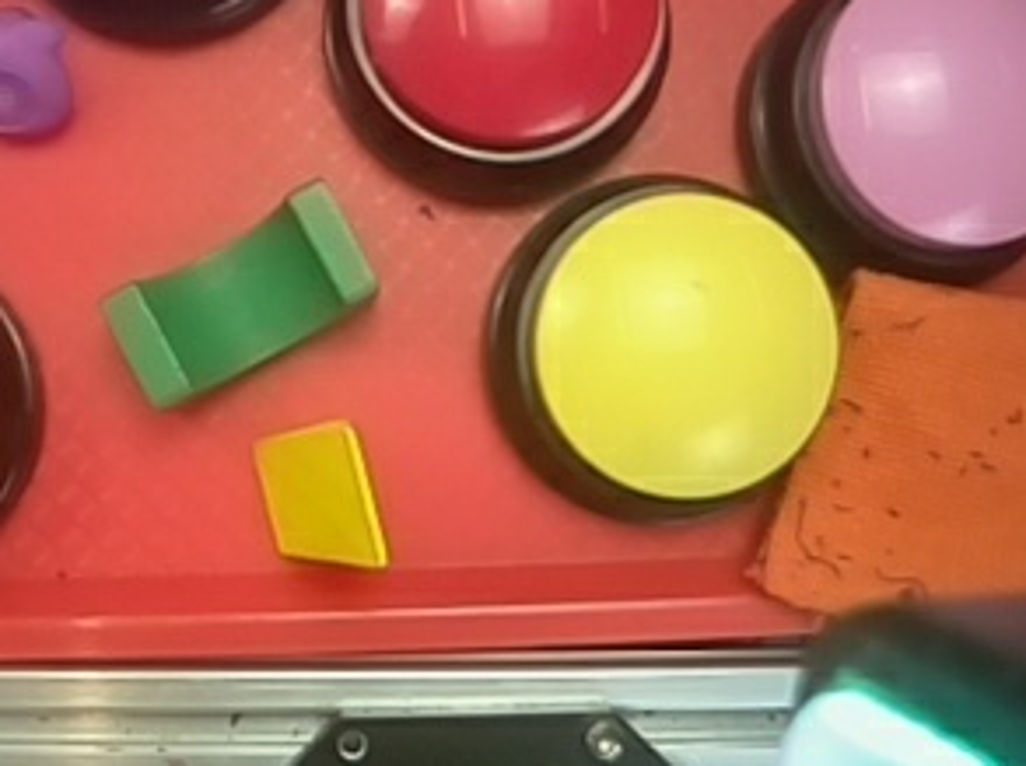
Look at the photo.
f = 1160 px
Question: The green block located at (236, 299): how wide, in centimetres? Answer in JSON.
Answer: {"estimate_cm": 3.0}

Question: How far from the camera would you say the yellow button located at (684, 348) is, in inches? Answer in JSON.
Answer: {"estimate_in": 10.4}

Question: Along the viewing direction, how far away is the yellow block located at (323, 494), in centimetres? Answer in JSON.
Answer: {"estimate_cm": 25.9}

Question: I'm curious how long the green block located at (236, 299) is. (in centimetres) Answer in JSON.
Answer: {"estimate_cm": 6.1}

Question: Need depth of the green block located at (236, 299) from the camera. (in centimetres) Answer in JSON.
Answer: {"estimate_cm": 28.8}

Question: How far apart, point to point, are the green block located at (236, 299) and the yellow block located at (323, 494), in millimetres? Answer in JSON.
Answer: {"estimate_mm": 59}

